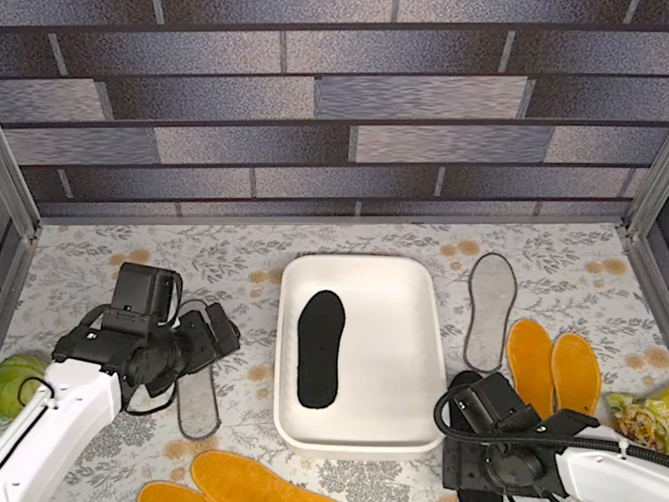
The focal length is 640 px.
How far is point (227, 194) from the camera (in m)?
1.235
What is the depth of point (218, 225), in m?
1.234
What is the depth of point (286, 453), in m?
0.935
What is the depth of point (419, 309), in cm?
107.5
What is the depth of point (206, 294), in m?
1.126
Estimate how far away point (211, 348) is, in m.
0.763
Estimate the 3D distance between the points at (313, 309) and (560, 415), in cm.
50.3
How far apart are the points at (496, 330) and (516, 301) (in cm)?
7.7
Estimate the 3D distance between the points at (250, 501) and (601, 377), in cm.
58.6
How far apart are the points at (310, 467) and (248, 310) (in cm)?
30.2
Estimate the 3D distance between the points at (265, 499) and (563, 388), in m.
0.494
